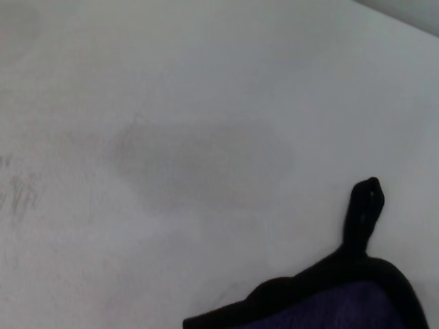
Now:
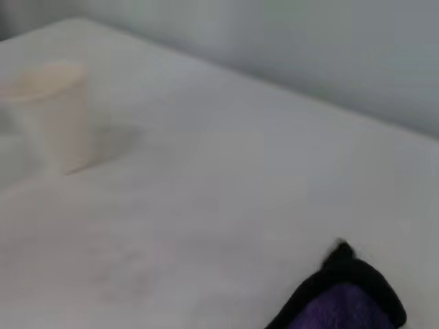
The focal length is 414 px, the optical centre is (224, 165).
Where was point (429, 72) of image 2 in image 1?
out of view
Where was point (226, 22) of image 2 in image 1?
out of view
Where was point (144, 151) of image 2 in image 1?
out of view
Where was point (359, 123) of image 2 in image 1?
out of view
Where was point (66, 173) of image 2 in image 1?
out of view
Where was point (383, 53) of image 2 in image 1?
out of view
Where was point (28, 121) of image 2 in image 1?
out of view
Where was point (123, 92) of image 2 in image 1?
out of view
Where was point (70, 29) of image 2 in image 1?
out of view
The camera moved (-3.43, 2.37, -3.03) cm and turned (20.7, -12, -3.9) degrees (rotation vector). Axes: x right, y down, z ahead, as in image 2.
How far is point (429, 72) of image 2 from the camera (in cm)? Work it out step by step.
In image 1: out of view, so can't triangulate
Depth by eye ≈ 39.1 cm
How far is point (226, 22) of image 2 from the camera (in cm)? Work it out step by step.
In image 1: out of view, so can't triangulate
Depth by eye ≈ 51.2 cm
